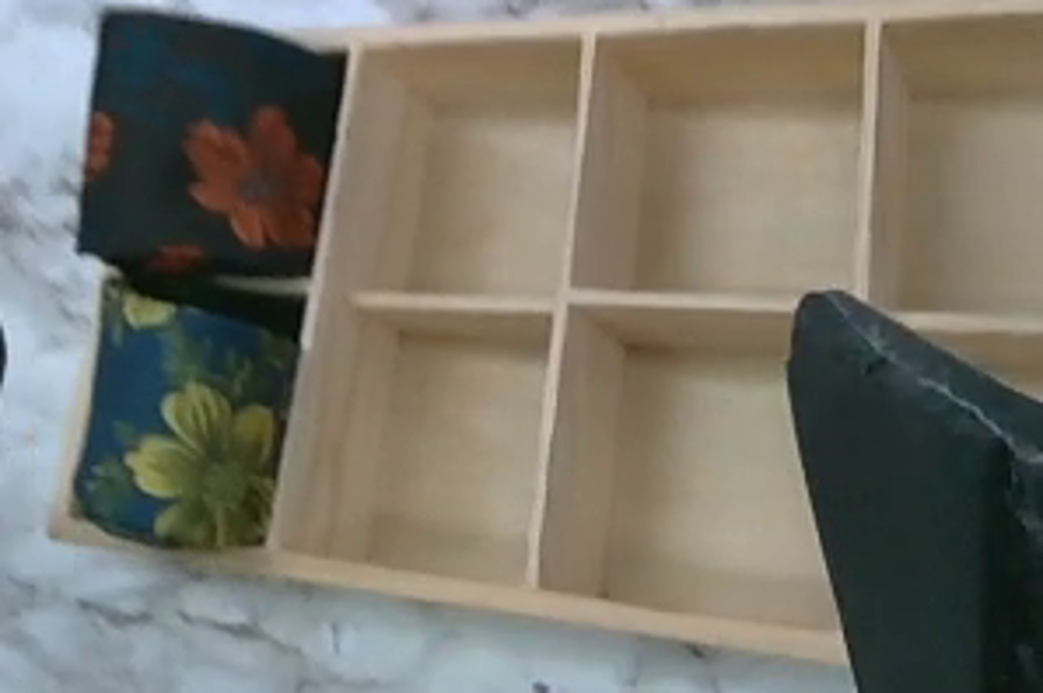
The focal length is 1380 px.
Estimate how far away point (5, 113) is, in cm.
54.7
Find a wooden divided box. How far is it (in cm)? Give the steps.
Pixel: (586, 211)
Edges: (699, 11), (725, 644)
Size in pixels = √((725 - 699)² + (644 - 11)²) = 634 px
True size ≈ 15.7 cm
Distance from the camera = focal length · true size / size in pixels = 1380 · 15.7 / 634 = 34.2 cm
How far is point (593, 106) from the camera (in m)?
0.37
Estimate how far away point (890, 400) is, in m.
0.12
